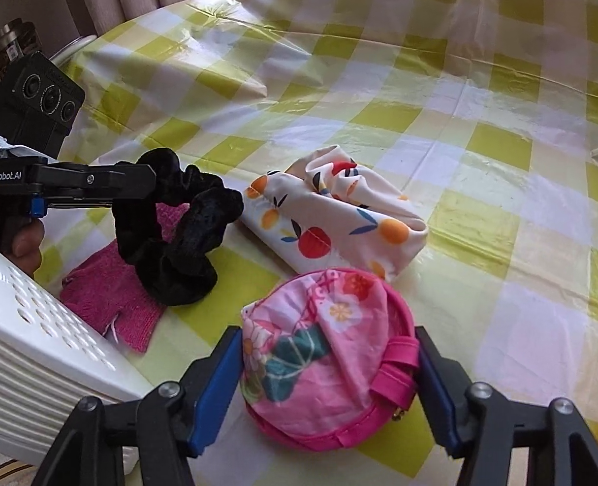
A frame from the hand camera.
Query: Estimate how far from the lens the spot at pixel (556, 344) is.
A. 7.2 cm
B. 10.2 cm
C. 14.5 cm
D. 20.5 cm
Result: B.
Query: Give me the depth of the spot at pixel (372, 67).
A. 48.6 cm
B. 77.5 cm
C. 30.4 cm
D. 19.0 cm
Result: C.
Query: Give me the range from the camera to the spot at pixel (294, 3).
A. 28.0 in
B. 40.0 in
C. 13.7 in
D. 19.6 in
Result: C.
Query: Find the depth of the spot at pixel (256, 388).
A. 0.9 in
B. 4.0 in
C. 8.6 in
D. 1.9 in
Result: B.
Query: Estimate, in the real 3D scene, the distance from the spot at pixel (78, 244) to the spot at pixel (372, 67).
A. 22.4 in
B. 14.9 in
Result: B.
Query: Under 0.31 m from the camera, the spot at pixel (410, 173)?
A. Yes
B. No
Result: A.
